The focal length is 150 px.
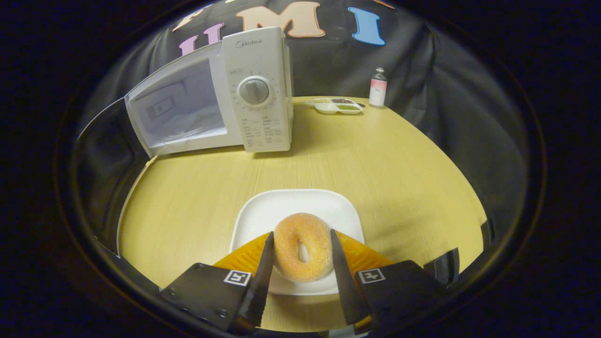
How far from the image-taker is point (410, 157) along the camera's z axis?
10.24 inches

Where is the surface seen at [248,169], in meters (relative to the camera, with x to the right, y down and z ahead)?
(-0.091, -0.005, 0.252)

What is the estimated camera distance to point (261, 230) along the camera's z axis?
164 millimetres

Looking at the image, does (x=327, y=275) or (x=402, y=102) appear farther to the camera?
(x=402, y=102)

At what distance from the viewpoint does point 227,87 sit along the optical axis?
0.188 metres

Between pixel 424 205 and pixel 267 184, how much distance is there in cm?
25.4

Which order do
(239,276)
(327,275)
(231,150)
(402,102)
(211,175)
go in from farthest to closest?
(402,102) > (231,150) > (211,175) > (327,275) > (239,276)

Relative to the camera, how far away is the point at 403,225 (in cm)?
15.6

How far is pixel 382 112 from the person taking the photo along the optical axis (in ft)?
1.488

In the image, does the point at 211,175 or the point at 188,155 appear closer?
the point at 211,175

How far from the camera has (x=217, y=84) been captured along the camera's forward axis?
0.181 metres

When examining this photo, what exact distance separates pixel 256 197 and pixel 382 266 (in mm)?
172

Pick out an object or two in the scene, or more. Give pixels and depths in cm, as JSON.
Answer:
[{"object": "doughnut", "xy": [303, 252], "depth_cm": 12.5}]

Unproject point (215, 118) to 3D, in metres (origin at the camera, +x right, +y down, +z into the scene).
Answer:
(-0.221, -0.158, 0.325)

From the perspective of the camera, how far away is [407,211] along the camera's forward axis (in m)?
0.171

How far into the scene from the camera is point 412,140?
0.316 meters

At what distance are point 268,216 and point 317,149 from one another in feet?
0.565

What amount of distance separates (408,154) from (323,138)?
19.8 cm
